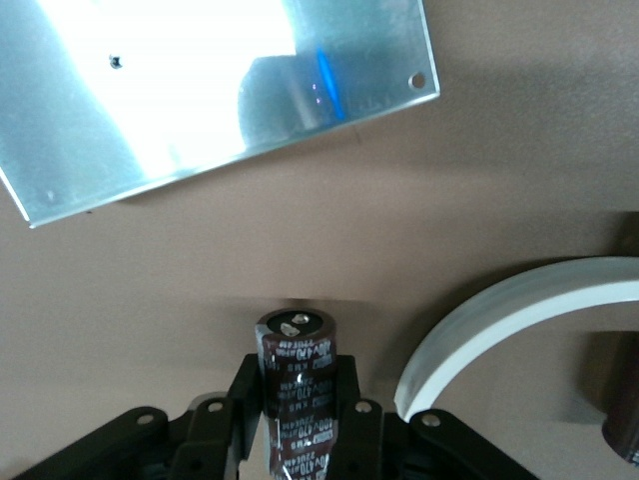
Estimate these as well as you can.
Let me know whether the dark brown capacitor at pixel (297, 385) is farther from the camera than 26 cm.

No

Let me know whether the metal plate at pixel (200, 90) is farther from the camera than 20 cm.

No

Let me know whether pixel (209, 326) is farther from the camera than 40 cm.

No

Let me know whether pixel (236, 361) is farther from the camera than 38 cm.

No

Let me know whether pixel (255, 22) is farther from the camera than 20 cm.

No

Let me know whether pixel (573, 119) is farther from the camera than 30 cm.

No

